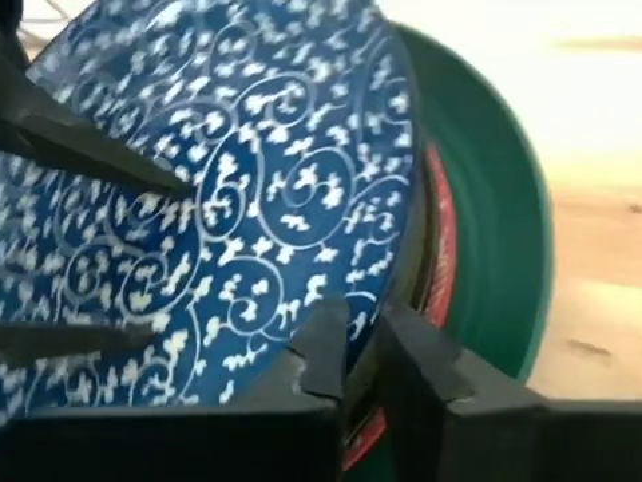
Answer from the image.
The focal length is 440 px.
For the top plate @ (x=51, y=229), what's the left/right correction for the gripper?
Left by 0.121m.

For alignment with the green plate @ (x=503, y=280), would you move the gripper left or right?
Right.

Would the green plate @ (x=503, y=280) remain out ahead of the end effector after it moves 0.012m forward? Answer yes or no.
Yes.

